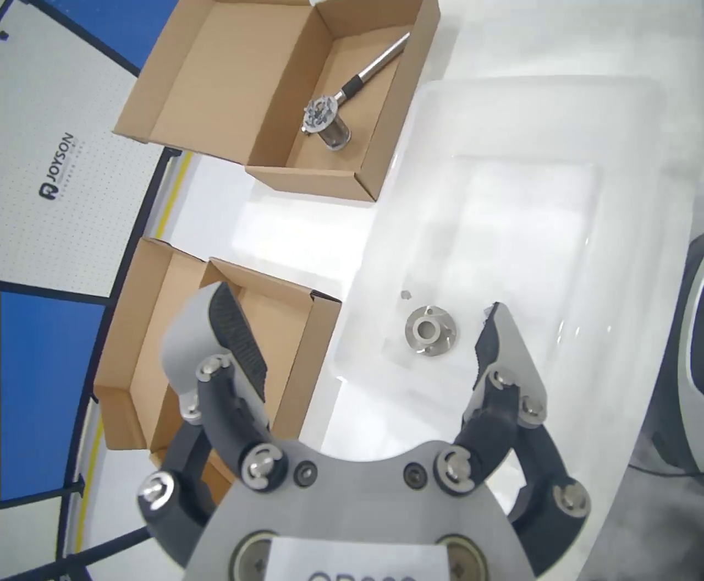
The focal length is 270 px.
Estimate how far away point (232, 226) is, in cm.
49.6
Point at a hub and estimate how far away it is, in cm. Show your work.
Pixel: (431, 332)
Edge pixels: (427, 305), (433, 356)
Apparent size = √((433 − 427)² + (356 − 305)²) = 51 px
True size ≈ 5.6 cm
Distance from the camera = focal length × true size ÷ apparent size = 270 × 5.6 ÷ 51 = 29.6 cm
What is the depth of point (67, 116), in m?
1.329
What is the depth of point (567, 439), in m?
0.222
